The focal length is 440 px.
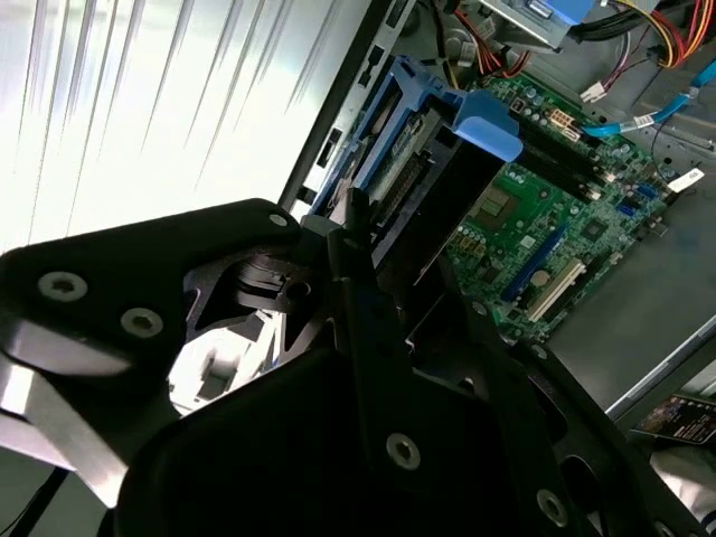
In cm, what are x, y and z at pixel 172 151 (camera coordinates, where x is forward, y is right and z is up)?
(46.1, -19.2, 12.0)

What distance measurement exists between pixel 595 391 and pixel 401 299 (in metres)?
0.392

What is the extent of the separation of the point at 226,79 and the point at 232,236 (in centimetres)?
38.5

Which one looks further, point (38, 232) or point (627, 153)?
point (38, 232)

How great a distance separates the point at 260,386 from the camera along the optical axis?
74 mm

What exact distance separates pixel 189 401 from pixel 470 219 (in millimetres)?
470

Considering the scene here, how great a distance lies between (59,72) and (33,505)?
1.311 metres

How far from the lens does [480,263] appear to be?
1.597 ft

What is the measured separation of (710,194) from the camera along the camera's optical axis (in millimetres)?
409

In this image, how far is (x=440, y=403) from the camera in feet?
0.274

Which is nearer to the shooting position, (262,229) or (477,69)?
(262,229)

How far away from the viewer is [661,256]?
16.92 inches

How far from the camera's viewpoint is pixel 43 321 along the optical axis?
0.204 ft

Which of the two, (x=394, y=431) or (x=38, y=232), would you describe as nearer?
(x=394, y=431)

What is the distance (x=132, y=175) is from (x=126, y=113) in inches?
2.56

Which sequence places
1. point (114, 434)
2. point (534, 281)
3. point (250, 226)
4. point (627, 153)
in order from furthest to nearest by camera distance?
point (534, 281)
point (627, 153)
point (250, 226)
point (114, 434)

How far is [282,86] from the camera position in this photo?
1.398ft

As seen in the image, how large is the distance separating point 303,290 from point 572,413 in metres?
0.072

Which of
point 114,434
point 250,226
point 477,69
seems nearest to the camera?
point 114,434

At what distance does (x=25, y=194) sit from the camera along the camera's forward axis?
19.31 inches

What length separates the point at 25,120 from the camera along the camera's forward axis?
17.72 inches

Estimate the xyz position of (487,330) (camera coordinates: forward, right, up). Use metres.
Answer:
(0.117, 0.035, -0.017)

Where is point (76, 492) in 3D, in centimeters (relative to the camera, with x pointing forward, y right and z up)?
(133.3, -85.2, -68.9)
